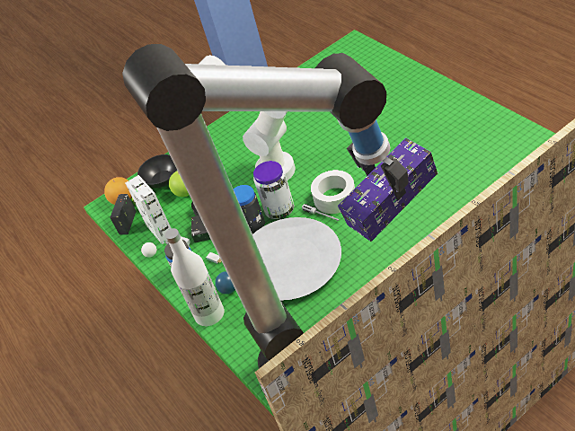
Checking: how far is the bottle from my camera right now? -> 1.81 m
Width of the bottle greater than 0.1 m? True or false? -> false
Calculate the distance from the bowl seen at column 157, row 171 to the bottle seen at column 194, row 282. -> 0.63 m
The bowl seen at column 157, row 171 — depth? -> 2.34 m
